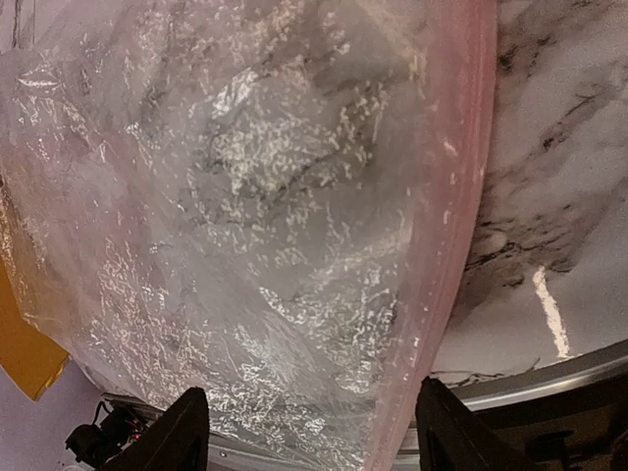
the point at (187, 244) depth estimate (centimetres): 14.9
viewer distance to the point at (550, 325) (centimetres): 8.7
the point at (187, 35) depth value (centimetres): 9.5
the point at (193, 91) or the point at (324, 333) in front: point at (193, 91)
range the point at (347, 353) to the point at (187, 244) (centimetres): 8.6
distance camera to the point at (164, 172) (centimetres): 13.3
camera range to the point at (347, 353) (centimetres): 13.6
